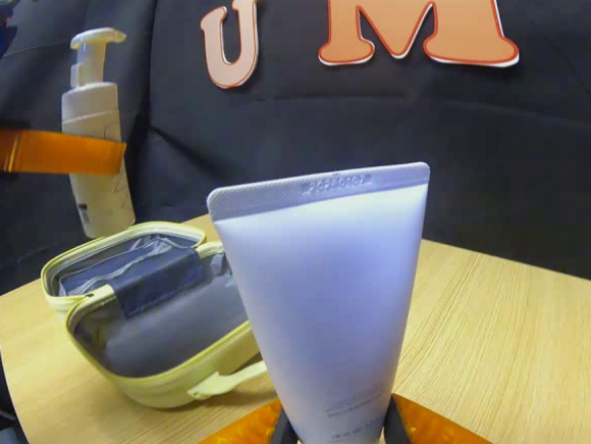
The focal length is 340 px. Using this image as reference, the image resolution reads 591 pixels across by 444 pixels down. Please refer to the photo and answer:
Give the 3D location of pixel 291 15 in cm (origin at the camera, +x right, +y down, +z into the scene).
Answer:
(-2.5, -49.4, 56.0)

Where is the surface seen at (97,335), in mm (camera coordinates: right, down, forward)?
(-264, 154, 345)

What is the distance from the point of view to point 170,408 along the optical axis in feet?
0.884

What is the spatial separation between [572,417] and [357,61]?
667 millimetres

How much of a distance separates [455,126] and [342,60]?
247mm

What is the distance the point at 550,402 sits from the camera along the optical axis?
0.677 feet

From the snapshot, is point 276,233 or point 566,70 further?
point 566,70

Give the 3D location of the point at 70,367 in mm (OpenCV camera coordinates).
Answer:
(-315, 205, 323)

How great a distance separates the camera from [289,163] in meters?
0.730

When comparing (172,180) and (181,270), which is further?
(172,180)

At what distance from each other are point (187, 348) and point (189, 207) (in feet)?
2.465

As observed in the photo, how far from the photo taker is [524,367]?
0.866 ft

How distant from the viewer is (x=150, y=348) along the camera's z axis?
34.6cm

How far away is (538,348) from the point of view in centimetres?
28.6

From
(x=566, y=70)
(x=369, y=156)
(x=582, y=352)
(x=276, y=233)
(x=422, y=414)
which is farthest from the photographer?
(x=369, y=156)

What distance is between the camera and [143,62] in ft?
2.972

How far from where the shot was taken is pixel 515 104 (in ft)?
1.259

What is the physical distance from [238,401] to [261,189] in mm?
306

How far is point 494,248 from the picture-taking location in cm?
51.5

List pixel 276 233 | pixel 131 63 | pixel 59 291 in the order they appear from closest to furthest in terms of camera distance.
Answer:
pixel 276 233, pixel 59 291, pixel 131 63

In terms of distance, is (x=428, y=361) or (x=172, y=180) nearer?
(x=428, y=361)

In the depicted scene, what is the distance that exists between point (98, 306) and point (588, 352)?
25.05 inches

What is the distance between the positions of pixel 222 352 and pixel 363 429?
8.27 inches
